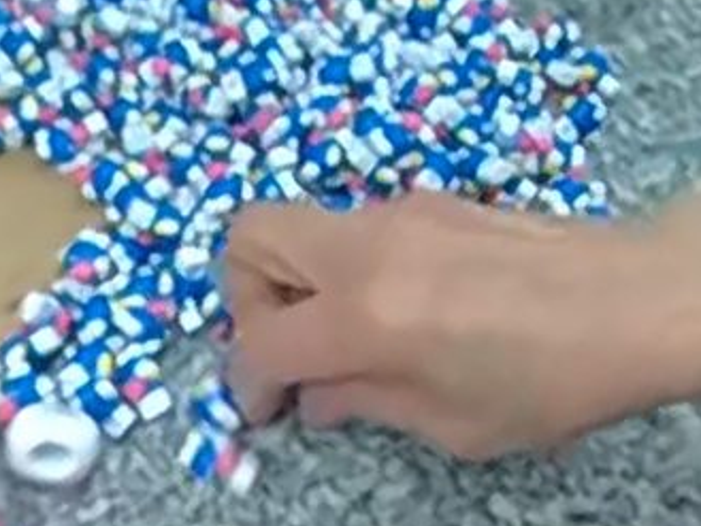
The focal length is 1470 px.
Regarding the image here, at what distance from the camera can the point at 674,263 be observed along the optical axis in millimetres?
380

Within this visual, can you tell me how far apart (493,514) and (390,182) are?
0.11m

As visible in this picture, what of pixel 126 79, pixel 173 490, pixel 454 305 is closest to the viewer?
pixel 454 305

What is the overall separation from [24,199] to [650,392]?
218 mm

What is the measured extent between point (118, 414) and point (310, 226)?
89mm

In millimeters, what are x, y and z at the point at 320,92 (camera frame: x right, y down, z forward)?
(-10, -58, 500)

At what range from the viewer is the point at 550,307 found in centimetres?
37.7

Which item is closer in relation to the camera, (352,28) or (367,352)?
(367,352)

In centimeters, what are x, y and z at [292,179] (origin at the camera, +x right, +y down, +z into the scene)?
(-1.9, -2.7, 47.2)

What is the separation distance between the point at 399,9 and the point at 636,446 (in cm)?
18.5

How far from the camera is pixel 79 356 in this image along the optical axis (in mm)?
444

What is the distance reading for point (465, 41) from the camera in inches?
20.54

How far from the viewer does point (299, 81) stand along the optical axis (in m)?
0.50

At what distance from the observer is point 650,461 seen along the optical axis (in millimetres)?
441

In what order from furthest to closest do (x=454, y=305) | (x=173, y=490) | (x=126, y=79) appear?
(x=126, y=79) → (x=173, y=490) → (x=454, y=305)

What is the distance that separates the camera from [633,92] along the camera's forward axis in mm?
537

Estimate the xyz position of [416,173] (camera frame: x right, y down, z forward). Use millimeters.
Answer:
(21, -29, 476)

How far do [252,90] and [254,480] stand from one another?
13.1cm

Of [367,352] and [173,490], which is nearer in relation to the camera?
[367,352]

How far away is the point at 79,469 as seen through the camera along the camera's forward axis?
422 millimetres

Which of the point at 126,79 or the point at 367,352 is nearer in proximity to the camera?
the point at 367,352

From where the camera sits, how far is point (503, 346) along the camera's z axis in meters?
0.38

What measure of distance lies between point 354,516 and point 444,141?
13.1cm
